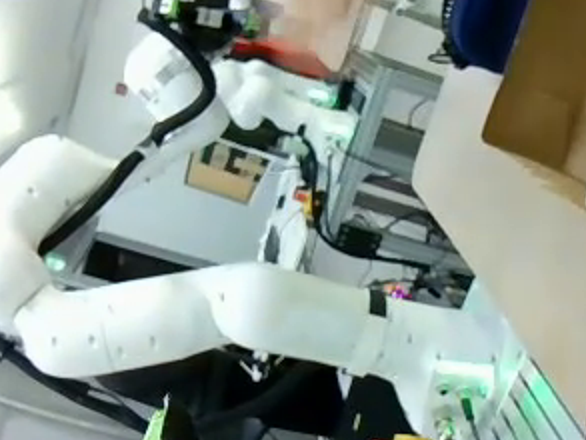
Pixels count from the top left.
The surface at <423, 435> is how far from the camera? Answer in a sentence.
The distance from the camera to the surface at <423, 435> is 98.4 cm.

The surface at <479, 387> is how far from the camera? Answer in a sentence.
The distance from the camera to the surface at <479, 387> is 92.5 cm.

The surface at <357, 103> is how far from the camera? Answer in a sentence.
The distance from the camera to the surface at <357, 103> is 249.0 cm.

